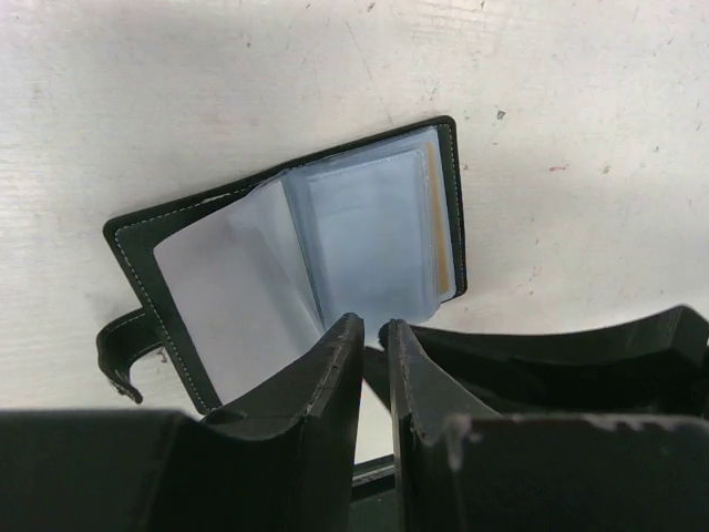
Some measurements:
Query: Depth estimate for the spot at (639, 125), please. [cm] Number only.
Result: 28.0
Query: distance camera the spot at (684, 90)
[cm] Number only.
Result: 28.1
Query: Length of the straight line joining the spot at (174, 208) and the spot at (171, 288)? [cm] Number only.
Result: 3.3
Query: I want the depth gap: how far behind the spot at (156, 92) is the spot at (53, 400)? [cm] Number only.
Result: 3.6
Query: Say the depth of the spot at (171, 288). [cm] Number only.
Result: 20.5
